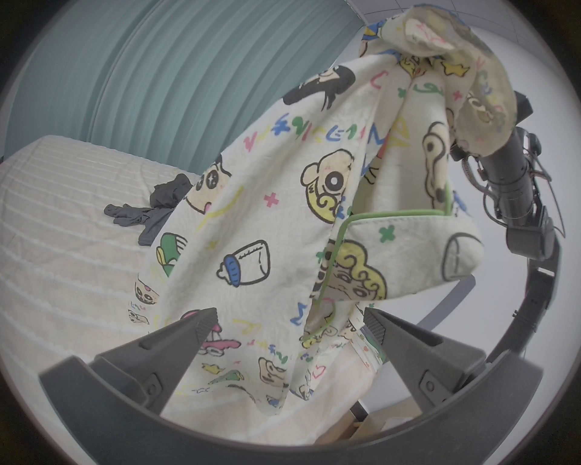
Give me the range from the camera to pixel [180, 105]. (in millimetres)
about 864 millimetres
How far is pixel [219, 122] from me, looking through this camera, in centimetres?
about 111.7 centimetres
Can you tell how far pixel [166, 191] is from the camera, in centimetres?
about 45.9 centimetres
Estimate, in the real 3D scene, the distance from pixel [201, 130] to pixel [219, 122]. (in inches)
about 6.5 inches
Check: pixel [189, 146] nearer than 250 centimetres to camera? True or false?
true
